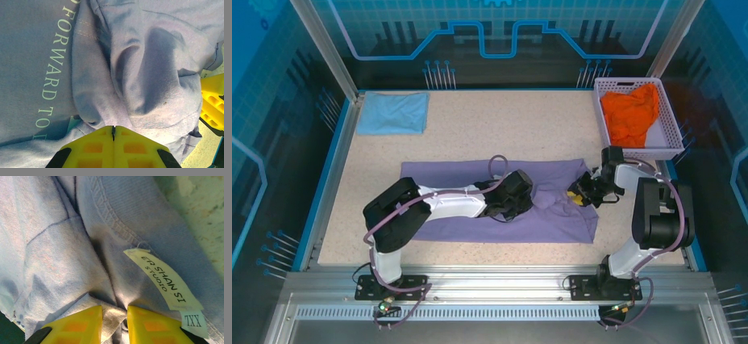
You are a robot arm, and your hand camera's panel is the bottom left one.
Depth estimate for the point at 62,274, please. 3.5 inches
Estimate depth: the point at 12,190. 2.8 inches
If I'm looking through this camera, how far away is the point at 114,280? 3.2 inches
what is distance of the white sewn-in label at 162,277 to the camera 2.5 inches
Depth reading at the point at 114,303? 3.6 inches
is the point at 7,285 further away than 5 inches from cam yes
